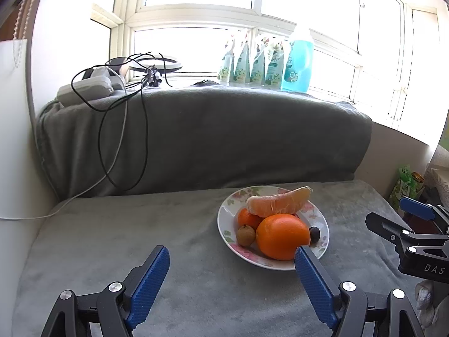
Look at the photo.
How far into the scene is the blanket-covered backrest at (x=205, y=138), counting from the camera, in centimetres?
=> 34.4 cm
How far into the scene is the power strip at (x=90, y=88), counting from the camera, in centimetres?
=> 24.0 cm
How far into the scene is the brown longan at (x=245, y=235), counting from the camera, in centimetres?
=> 25.1 cm
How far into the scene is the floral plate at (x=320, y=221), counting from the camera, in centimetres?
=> 29.7 cm
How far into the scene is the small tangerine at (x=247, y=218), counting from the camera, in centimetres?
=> 27.7 cm
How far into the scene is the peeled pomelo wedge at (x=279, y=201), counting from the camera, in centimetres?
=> 27.8 cm
